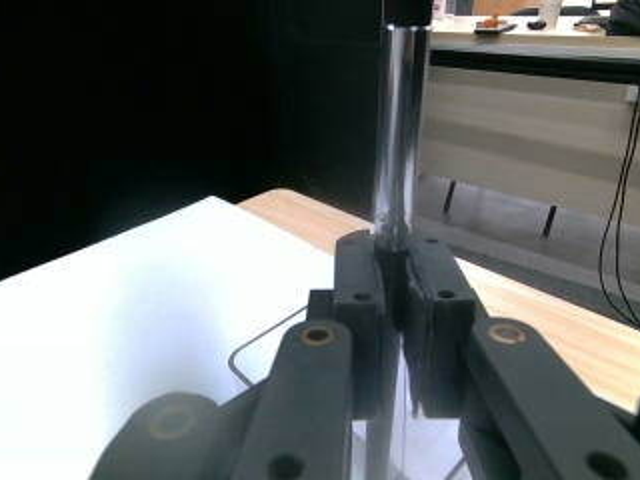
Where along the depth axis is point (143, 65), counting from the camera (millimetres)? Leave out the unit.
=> 862
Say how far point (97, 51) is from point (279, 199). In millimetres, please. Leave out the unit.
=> 495
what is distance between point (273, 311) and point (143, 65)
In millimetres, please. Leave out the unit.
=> 719
